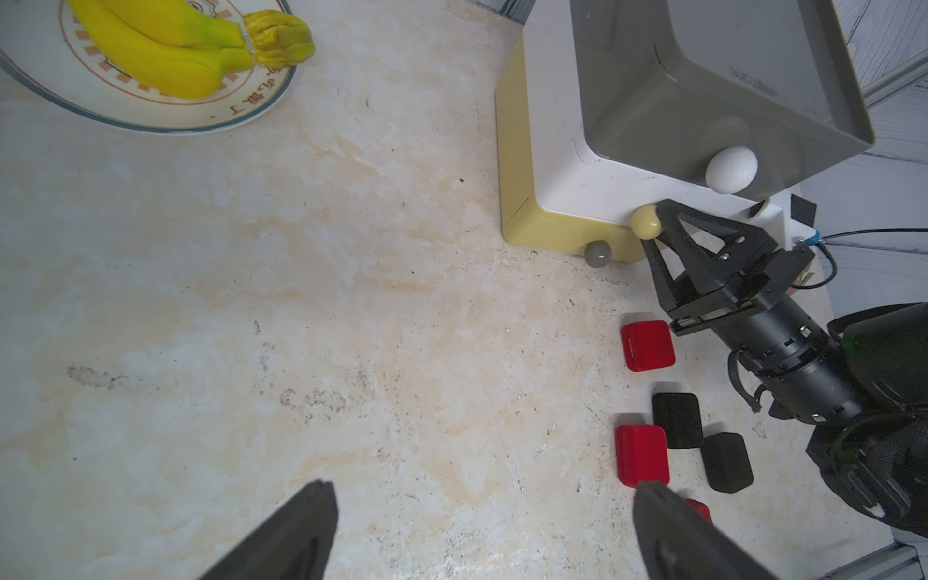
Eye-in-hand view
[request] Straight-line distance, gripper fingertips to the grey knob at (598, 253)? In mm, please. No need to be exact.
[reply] Something like 302mm.
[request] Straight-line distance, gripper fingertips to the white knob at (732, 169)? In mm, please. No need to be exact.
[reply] Something like 255mm.
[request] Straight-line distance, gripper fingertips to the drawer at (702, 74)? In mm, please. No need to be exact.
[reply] Something like 220mm.
